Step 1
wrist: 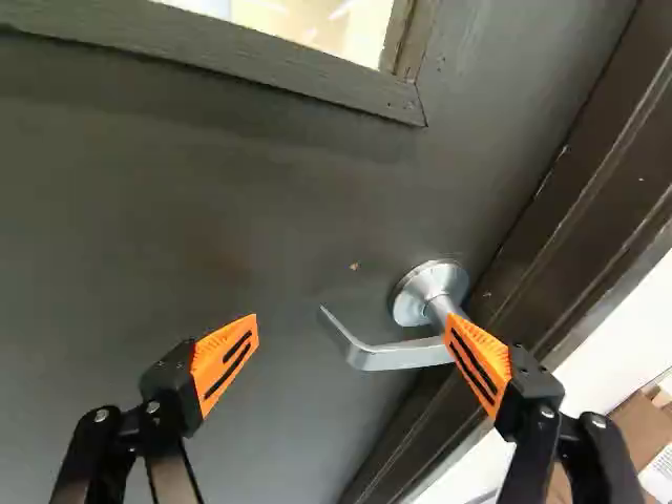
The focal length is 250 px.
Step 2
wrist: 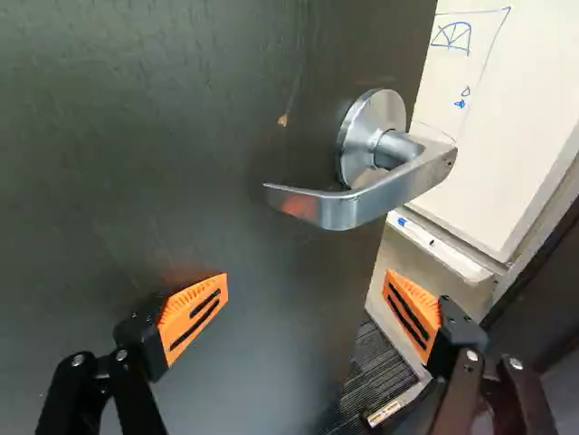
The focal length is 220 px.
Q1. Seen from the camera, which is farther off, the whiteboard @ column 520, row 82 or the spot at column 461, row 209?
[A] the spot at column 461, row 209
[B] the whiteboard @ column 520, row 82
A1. [A]

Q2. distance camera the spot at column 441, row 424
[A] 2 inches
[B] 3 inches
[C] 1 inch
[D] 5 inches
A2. [B]

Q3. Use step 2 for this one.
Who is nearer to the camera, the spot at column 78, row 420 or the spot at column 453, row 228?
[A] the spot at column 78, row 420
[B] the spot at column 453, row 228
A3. [A]

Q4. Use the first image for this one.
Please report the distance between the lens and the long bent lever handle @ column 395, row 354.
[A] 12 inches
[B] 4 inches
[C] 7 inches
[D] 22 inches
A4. [C]

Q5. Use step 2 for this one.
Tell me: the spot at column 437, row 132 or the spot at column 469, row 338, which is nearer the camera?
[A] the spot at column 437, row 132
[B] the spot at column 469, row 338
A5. [B]

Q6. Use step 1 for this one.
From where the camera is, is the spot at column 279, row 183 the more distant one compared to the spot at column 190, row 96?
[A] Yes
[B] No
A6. [A]

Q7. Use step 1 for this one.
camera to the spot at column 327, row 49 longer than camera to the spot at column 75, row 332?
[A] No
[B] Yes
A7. [A]

